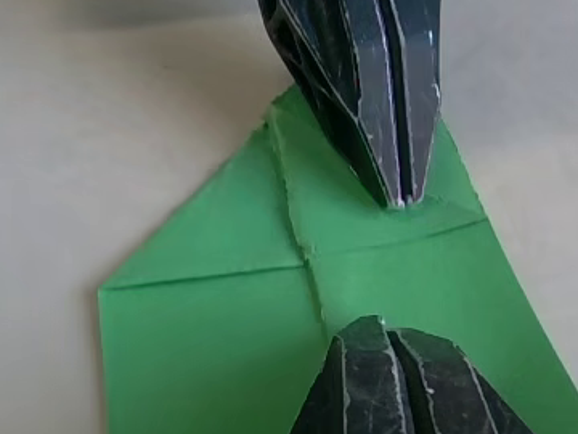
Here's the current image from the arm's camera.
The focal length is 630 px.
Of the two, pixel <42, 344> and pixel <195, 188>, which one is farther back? That's pixel <195, 188>.
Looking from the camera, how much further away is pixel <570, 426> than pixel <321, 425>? Just about 0.024 meters.
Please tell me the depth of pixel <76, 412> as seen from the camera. Roughly 0.094 meters.
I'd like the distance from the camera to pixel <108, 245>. Estimated at 0.112 meters.
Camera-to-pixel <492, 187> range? Somewhere near 0.121 meters.
